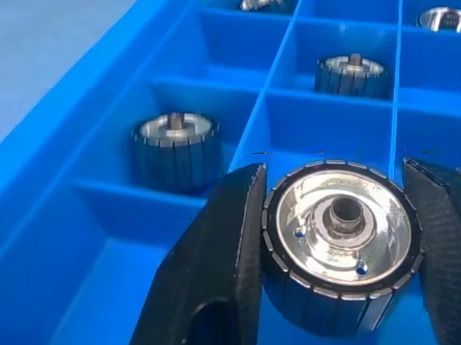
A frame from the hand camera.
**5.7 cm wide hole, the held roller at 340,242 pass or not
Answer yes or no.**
yes

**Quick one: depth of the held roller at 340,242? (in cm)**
8.9 cm

